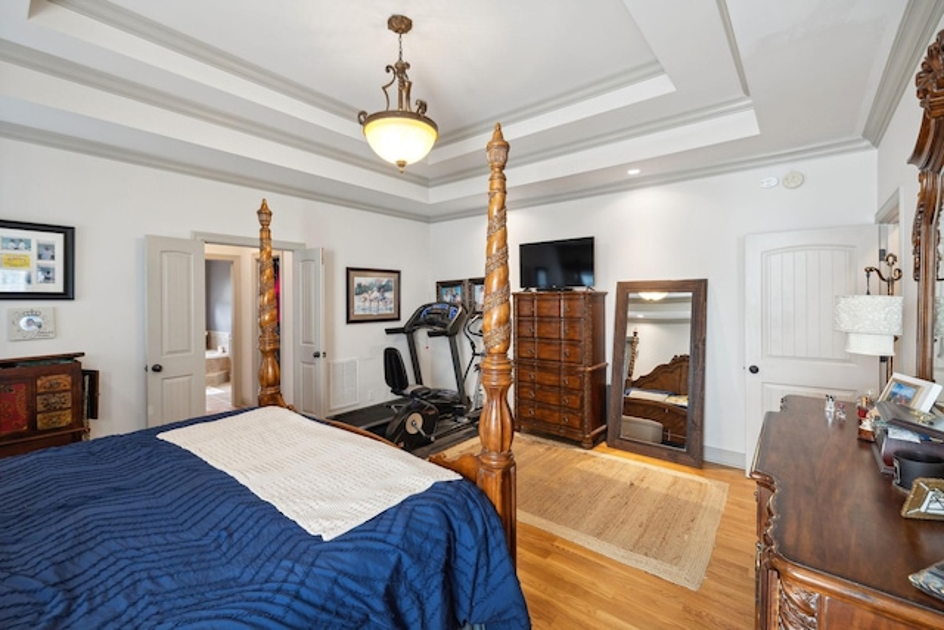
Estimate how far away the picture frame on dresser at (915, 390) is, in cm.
147.6
